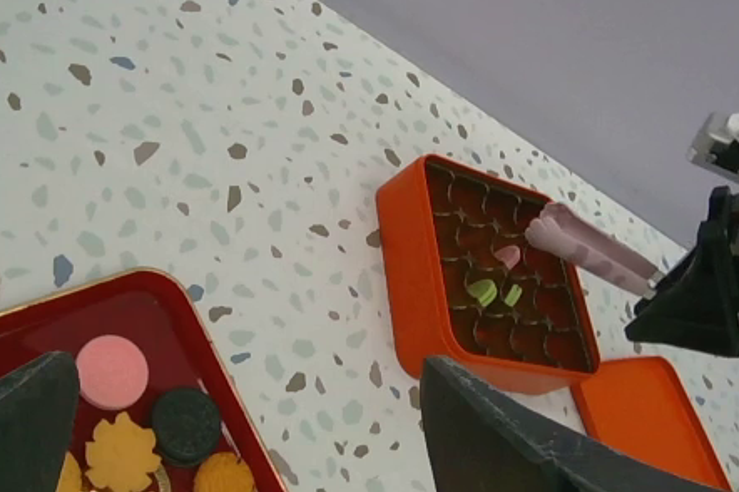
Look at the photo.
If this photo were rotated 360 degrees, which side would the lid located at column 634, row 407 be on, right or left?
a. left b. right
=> b. right
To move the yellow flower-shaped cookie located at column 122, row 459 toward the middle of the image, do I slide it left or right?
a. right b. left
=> a. right
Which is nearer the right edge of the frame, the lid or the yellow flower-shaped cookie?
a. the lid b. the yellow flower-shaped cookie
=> a. the lid
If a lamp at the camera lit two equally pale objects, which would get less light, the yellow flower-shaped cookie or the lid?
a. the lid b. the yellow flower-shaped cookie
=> a. the lid
